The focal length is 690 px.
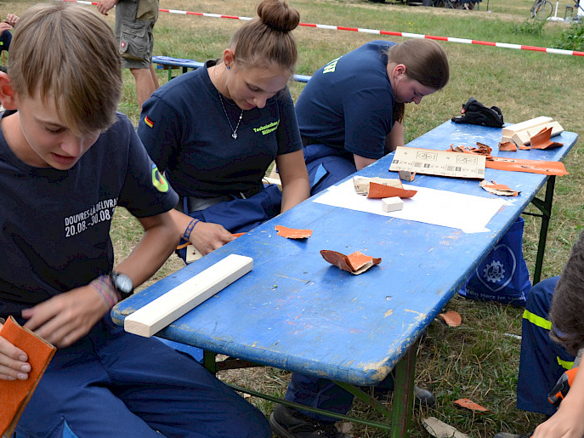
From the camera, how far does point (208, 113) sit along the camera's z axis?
9.25 ft

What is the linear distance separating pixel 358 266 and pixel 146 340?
2.12ft

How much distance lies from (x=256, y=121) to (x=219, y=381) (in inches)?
48.6

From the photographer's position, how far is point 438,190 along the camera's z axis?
111 inches

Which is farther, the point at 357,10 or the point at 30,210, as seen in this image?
the point at 357,10

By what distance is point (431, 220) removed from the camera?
2.44m

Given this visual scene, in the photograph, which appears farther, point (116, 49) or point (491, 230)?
point (491, 230)

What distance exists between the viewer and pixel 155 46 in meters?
11.1

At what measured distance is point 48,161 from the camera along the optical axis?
5.80 ft

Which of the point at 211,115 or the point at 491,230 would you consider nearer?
the point at 491,230

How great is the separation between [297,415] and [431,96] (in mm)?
7056

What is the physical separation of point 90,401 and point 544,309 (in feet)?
5.45

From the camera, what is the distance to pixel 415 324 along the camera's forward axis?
169cm

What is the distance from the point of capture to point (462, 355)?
347 centimetres

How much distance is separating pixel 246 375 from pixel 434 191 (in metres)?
1.29

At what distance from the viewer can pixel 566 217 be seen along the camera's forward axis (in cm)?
519

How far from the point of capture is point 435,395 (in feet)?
10.3

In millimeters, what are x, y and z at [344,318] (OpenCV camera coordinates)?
(133, 251, 1736)

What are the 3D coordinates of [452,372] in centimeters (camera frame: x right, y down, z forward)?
(79, 76, 333)

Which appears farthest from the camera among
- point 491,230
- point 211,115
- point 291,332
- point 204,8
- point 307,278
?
point 204,8

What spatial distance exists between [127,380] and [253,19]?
149 cm

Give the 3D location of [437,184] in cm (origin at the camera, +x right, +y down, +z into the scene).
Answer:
(61, -14, 289)

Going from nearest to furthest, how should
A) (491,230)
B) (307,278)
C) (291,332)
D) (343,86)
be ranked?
1. (291,332)
2. (307,278)
3. (491,230)
4. (343,86)
